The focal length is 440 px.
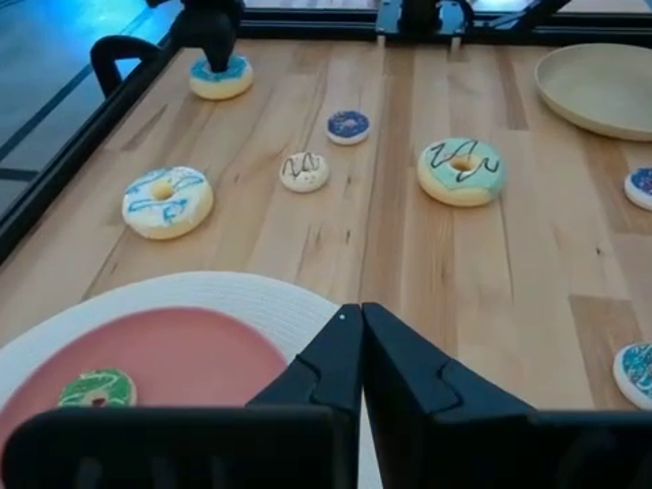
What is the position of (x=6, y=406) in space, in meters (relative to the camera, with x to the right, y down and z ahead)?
(-0.199, 0.101, 0.268)

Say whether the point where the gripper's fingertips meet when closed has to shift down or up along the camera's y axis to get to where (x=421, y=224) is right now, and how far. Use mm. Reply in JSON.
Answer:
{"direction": "up", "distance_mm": 38}

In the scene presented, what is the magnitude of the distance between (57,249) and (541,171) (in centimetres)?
47.6

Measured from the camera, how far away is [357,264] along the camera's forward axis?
0.376 metres

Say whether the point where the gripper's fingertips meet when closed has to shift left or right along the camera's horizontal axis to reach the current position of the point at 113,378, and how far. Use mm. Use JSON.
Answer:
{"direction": "left", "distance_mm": 151}

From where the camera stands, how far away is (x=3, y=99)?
2606 millimetres

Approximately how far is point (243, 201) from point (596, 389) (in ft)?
1.088

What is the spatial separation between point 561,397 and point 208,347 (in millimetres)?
241

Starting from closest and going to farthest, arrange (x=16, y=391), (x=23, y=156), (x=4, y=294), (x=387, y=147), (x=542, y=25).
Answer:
(x=16, y=391), (x=4, y=294), (x=387, y=147), (x=542, y=25), (x=23, y=156)

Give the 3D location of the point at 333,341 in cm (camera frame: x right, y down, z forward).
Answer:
(0.1, 1.8, 8.2)

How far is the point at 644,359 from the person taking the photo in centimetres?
29.1

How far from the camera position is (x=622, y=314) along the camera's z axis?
332 mm

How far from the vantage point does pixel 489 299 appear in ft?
1.137

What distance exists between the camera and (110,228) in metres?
0.419

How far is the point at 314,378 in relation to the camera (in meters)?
0.067

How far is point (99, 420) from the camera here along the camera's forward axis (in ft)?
0.115

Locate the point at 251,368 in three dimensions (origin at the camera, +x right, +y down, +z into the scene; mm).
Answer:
(-50, 84, 295)

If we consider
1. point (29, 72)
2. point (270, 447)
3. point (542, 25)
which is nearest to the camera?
point (270, 447)

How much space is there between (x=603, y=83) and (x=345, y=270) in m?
0.424

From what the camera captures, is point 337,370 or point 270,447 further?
point 337,370

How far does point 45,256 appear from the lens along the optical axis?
39.7 cm

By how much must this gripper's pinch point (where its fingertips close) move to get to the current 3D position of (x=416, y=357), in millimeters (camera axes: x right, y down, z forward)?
(6, -1, -34)

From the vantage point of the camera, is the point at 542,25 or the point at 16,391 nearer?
the point at 16,391

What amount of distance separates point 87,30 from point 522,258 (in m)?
3.826

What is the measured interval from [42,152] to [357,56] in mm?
2157

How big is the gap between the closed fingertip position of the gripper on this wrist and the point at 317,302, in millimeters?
241

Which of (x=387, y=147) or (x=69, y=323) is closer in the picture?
(x=69, y=323)
